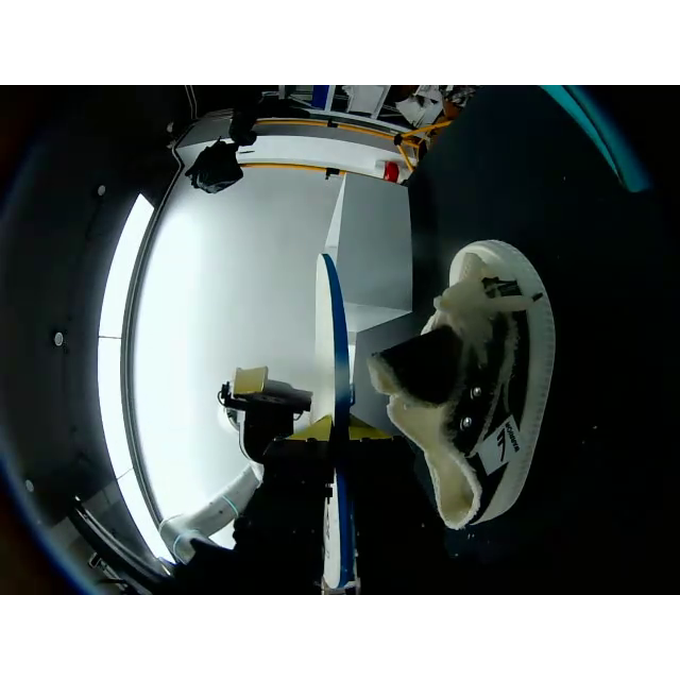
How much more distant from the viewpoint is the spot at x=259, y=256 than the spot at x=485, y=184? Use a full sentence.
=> The offset in depth of the spot at x=259, y=256 relative to the spot at x=485, y=184 is 4.7 feet.
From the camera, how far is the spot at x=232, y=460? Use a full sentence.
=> In this image, the depth of the spot at x=232, y=460 is roughly 4.8 feet.
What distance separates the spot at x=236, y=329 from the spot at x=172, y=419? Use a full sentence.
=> The vector from the spot at x=236, y=329 to the spot at x=172, y=419 has a length of 3.3 feet.
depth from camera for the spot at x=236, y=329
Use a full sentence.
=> The distance from the camera to the spot at x=236, y=329 is 5.1 feet.
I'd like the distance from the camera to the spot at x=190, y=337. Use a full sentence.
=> The camera sees the spot at x=190, y=337 at a depth of 4.9 feet.
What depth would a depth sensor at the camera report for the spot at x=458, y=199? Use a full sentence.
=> The distance between the camera and the spot at x=458, y=199 comes out to 0.8 feet.
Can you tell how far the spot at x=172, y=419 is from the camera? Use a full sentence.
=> From the viewpoint of this photo, the spot at x=172, y=419 is 4.6 feet away.
